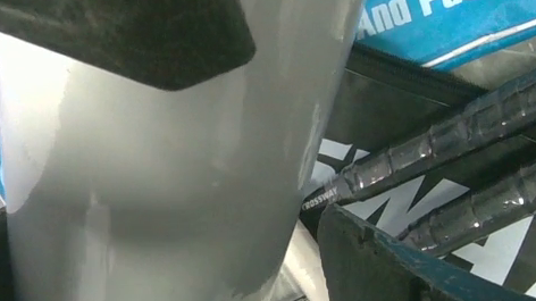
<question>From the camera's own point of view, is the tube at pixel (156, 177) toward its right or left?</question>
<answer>left</answer>
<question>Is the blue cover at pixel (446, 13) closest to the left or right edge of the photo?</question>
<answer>right</answer>
